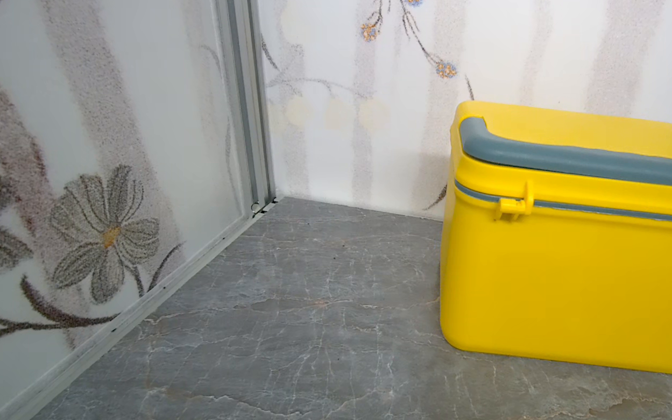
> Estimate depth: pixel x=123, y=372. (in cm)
28
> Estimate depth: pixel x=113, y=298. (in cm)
36
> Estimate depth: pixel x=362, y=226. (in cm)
44
